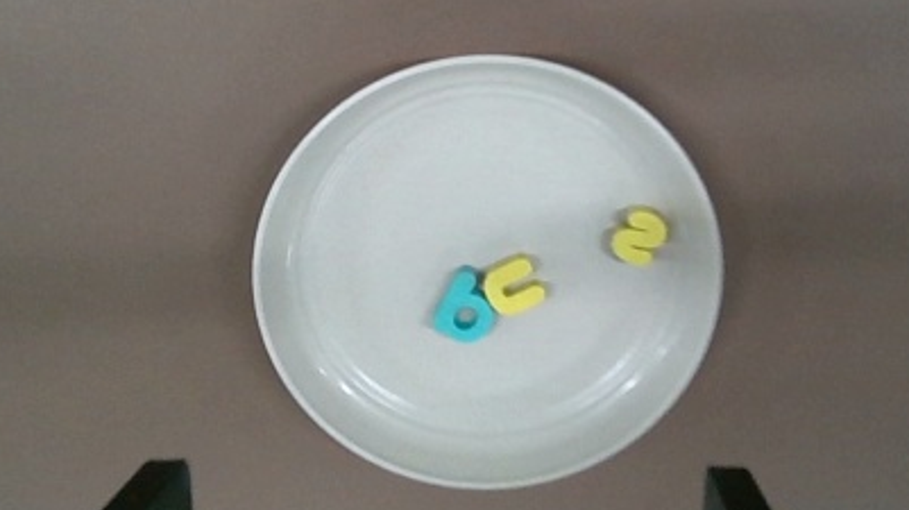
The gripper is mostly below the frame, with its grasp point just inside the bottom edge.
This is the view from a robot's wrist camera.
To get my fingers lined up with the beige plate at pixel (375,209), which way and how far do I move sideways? Best guess: 4.7 cm to the left.
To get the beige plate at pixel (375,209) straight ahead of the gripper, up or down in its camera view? It has to go up to point at the beige plate at pixel (375,209).
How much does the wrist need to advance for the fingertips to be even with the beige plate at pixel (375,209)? 22.3 cm ahead.
